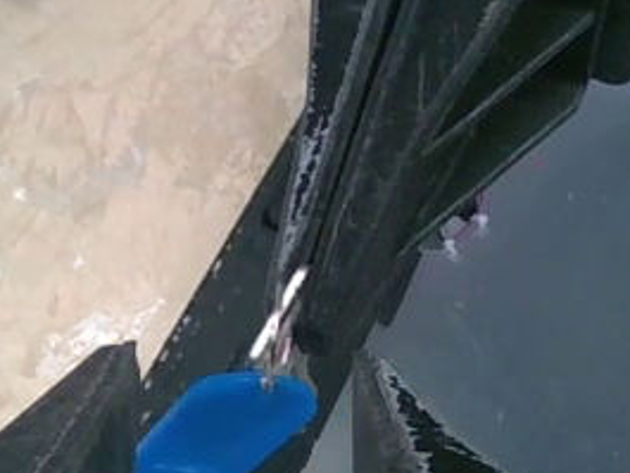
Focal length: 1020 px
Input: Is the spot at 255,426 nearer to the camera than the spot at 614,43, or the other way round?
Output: spot at 255,426
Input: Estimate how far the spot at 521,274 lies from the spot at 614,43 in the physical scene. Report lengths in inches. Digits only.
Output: 23.1
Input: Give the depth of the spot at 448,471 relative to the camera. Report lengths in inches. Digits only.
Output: 3.8
